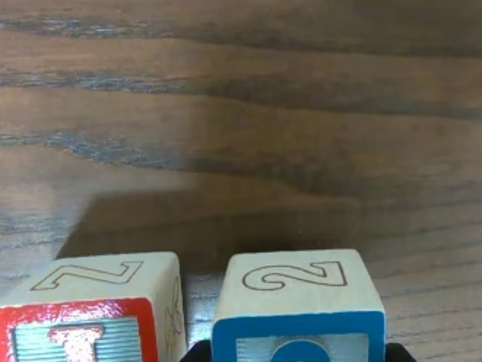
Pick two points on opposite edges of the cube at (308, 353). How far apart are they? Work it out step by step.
Actual size: about 2.8 cm
Edges: (214, 357), (383, 351)
Apparent size = sqrt((383 - 214)^2 + (357 - 351)^2) = 169 px
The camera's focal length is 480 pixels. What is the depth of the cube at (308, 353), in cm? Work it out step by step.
Depth = focal length * actual size / apparent size = 480 * 2.8 / 169 = 8.0 cm
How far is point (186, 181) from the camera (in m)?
0.112
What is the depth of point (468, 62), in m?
0.113
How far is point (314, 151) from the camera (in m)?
0.113
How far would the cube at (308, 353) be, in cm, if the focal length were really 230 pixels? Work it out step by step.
Depth = focal length * actual size / apparent size = 230 * 2.8 / 169 = 3.8 cm
